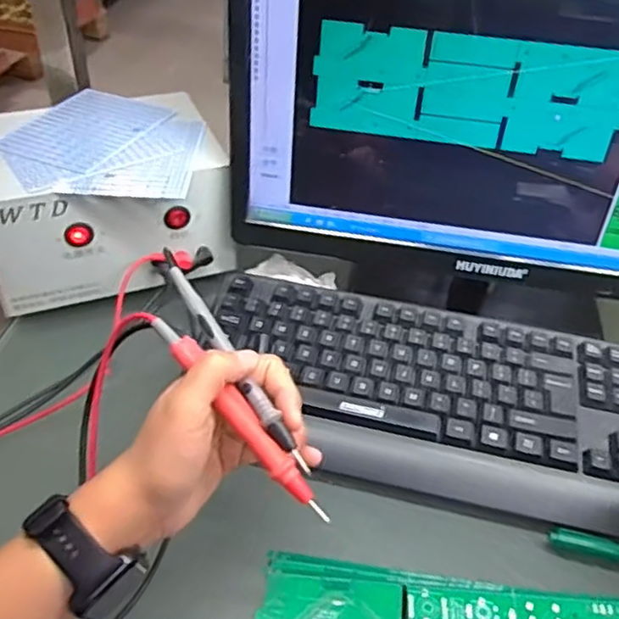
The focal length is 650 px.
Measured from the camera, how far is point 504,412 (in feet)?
1.560

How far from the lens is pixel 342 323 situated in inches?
20.87

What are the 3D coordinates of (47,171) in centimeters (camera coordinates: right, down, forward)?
(-21.3, -11.2, 53.0)

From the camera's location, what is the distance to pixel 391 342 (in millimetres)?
518

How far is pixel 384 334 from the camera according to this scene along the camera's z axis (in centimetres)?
52.3

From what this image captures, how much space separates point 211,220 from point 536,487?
13.59 inches

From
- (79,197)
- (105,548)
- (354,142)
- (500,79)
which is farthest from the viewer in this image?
(354,142)

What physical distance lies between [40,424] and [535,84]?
0.433 metres

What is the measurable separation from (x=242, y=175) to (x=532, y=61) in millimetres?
236

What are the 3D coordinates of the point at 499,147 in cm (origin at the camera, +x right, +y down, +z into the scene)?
(14.1, -12.1, 48.6)

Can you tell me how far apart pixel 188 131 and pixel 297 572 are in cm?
39.4

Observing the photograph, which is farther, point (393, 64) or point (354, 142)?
point (354, 142)

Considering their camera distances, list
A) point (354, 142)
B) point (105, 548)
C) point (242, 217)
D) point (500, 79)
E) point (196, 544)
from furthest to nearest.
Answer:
point (354, 142), point (242, 217), point (500, 79), point (196, 544), point (105, 548)

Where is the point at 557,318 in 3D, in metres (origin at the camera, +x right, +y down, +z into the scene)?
(0.232, 0.008, 0.610)

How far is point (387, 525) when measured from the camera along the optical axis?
1.467ft

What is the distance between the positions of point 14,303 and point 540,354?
43.4 cm

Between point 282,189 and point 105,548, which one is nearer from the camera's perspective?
point 105,548

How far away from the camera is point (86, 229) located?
1.760 ft

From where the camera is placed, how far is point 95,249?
550 millimetres

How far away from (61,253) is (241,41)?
0.225 metres

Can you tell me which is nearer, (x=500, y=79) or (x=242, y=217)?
(x=500, y=79)

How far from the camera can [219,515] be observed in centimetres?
42.0

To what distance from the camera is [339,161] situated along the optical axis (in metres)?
0.708
